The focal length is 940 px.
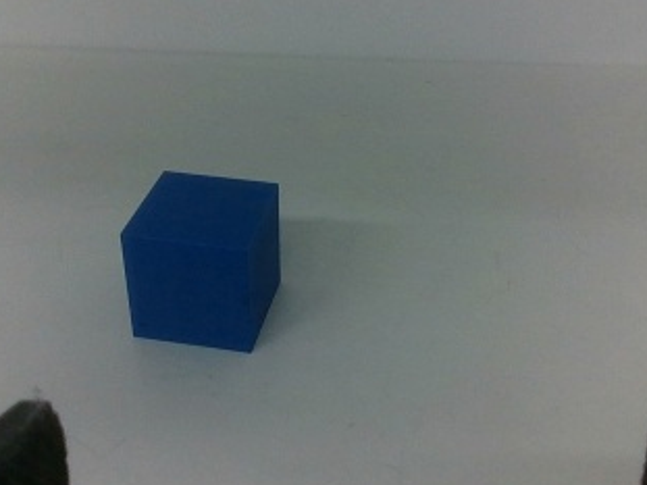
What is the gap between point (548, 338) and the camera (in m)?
0.402

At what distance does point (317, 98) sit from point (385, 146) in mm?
71

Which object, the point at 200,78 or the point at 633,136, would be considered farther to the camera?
the point at 200,78

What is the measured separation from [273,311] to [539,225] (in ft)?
0.490

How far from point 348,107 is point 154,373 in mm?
254

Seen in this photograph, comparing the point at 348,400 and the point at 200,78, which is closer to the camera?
the point at 348,400

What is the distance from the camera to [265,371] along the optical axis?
38.0 cm

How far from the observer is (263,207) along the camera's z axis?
0.370m

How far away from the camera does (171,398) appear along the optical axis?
36.7cm

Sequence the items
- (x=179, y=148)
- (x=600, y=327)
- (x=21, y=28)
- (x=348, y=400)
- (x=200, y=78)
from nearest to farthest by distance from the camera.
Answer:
(x=348, y=400) → (x=600, y=327) → (x=179, y=148) → (x=200, y=78) → (x=21, y=28)

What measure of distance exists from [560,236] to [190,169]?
0.198 m

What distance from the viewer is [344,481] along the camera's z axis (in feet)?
1.101

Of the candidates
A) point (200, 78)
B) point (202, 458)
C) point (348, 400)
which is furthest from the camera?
point (200, 78)

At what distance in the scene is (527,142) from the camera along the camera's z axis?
21.47 inches

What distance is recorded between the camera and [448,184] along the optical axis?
505mm

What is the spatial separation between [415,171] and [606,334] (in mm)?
151

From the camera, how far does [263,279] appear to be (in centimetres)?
38.4

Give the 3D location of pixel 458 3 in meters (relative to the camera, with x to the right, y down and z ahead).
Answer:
(0.089, -0.157, 0.618)

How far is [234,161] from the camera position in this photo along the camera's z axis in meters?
0.520

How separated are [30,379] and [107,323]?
0.042 meters

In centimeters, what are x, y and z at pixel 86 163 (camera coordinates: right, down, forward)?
(-13.0, -4.3, 51.2)

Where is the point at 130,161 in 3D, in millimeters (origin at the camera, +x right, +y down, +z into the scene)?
(-107, -45, 516)

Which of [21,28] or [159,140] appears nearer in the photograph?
[159,140]
